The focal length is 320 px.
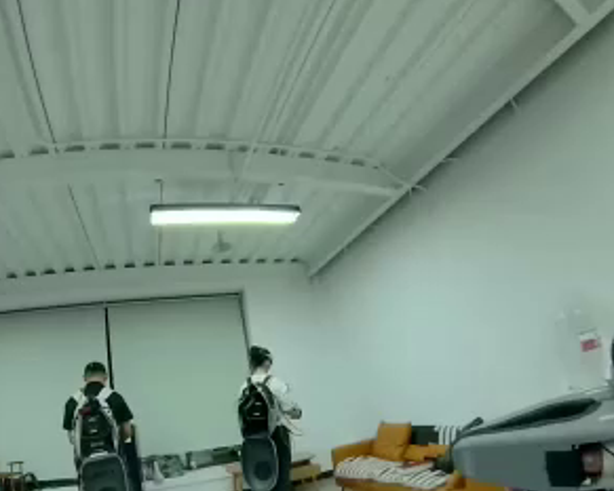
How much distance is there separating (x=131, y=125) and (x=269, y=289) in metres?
2.898

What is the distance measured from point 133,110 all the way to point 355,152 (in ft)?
5.878

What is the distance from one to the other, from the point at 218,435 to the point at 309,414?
4.096 ft

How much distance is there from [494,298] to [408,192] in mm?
1359

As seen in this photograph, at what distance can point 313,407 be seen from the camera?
3.868 metres

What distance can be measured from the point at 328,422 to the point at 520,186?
135.24 inches

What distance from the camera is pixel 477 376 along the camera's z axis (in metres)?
2.431

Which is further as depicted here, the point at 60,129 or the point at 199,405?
the point at 199,405

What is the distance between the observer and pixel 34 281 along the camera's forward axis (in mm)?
3079

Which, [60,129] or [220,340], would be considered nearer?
[60,129]

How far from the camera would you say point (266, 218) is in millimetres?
2778

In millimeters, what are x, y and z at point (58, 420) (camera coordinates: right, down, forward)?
(-2930, 1890, 2622)

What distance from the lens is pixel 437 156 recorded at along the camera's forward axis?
2722mm

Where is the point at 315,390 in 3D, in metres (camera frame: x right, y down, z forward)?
(0.164, 1.928, 4.005)

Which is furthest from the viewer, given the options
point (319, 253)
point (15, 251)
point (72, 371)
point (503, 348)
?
point (319, 253)

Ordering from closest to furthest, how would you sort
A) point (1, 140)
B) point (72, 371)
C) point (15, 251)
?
point (1, 140) < point (15, 251) < point (72, 371)

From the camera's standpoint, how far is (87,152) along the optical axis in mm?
2008

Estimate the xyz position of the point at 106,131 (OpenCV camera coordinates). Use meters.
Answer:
(-1.288, -0.854, 1.966)

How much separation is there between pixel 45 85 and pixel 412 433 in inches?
156.95

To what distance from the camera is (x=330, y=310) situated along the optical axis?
14.578 feet

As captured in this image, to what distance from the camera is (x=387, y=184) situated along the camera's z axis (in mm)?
3155

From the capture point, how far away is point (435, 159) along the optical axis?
8.997ft

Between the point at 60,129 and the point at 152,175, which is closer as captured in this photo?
the point at 60,129
